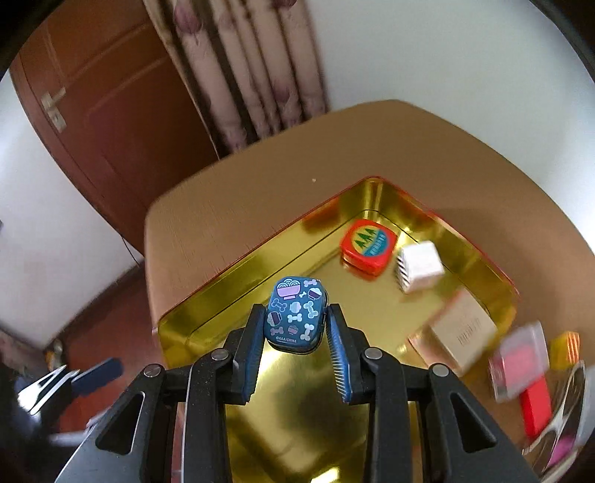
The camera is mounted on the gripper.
range to the spot at 275,366 = 17 cm
distance to the spot at 462,258 minus distance to the spot at 342,360 = 9 cm
depth to the spot at 339,255 = 21 cm
measured distance the spot at 368,238 to the spot at 249,437 = 20 cm
